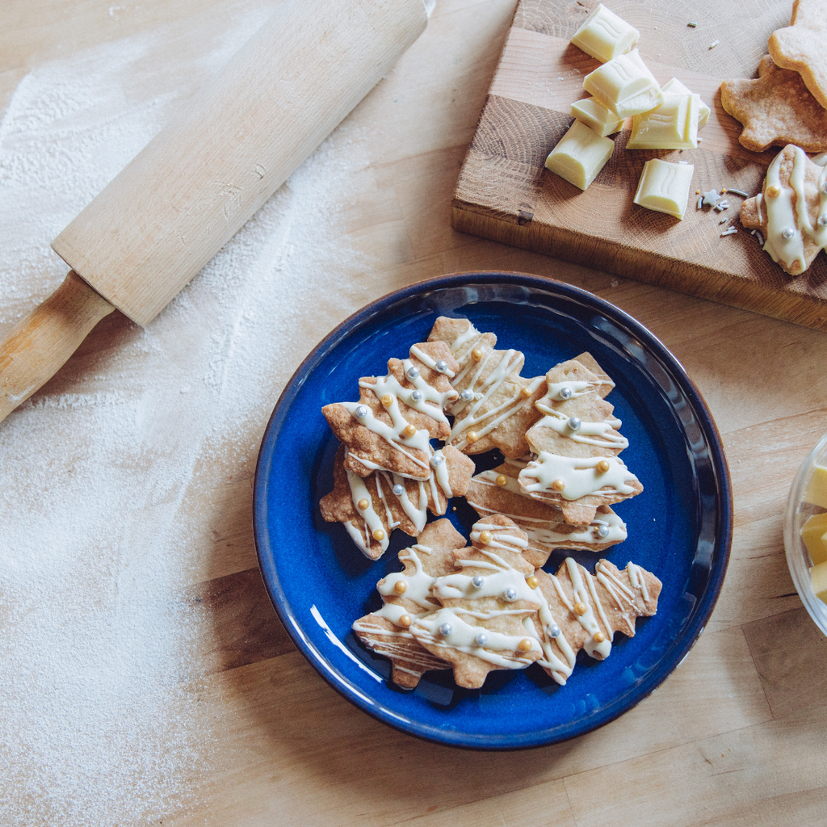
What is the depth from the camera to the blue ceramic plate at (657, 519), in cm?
56.9
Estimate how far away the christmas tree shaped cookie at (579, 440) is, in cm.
55.2
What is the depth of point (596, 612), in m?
0.553
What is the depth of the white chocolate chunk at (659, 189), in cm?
56.6
